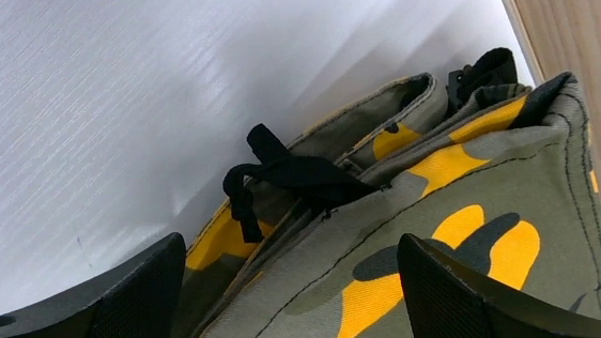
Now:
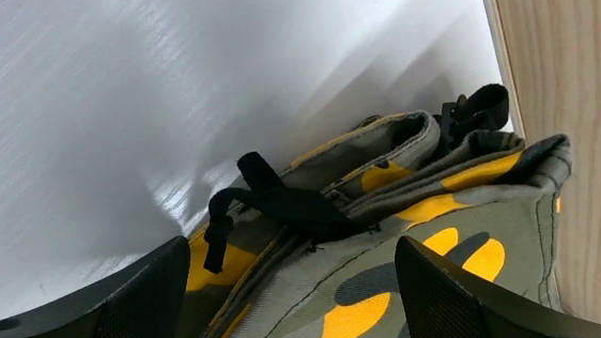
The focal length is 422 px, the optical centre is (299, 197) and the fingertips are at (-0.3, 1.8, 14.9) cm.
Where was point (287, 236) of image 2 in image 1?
[302, 208]
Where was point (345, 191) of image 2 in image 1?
[358, 161]
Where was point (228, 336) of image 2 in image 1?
[238, 298]
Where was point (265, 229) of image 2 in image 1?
[279, 200]
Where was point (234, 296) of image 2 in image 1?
[248, 266]
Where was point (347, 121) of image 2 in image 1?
[358, 94]
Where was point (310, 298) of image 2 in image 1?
[329, 275]
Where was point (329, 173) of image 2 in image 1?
[341, 144]
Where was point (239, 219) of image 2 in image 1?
[256, 193]
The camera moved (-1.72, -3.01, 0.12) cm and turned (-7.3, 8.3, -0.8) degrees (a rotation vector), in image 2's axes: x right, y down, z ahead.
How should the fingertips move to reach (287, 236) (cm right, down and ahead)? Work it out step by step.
In image 1: (302, 208)
Lens distortion: small
Without the rotation = (302, 208) rotated by (7.3, -8.3, 0.8) degrees = (241, 153)
Disparity in y = 153 - 236 = -83 px
Pixels from centre = 153 - 197 = -44 px
Depth = (focal length × move down - pixels from centre × move ahead) / disparity = (422 × (-3.01) - (-44) × 0.12) / (-83) = (-1270.22 - (-5.28)) / (-83) = -1264.94 / (-83) = 15.2 cm
Right of the camera = (x - centre x) × depth / focal length = (287 - 299) × 15.2 / 422 = -0.4 cm
Down from the camera = (y - centre y) × depth / focal length = (236 - 197) × 15.2 / 422 = 1.4 cm
Offset = (right, down, depth) - fingertips = (-0.4, 1.4, 15.2) - (-0.3, 1.8, 14.9) = (-0.1, -0.4, 0.3) cm
Between the fingers? yes
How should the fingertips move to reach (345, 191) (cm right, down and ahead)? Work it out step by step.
In image 1: (358, 161)
Lens distortion: small
Without the rotation = (358, 161) rotated by (7.3, -8.3, 0.8) degrees = (298, 107)
Disparity in y = 107 - 191 = -84 px
Pixels from centre = 107 - 197 = -90 px
Depth = (focal length × move down - pixels from centre × move ahead) / disparity = (422 × (-3.01) - (-90) × 0.12) / (-84) = (-1270.22 - (-10.8)) / (-84) = -1259.42 / (-84) = 15.0 cm
Right of the camera = (x - centre x) × depth / focal length = (345 - 299) × 15.0 / 422 = 1.6 cm
Down from the camera = (y - centre y) × depth / focal length = (191 - 197) × 15.0 / 422 = -0.2 cm
Offset = (right, down, depth) - fingertips = (1.6, -0.2, 15.0) - (-0.3, 1.8, 14.9) = (1.9, -2.0, 0.1) cm
Between the fingers? no
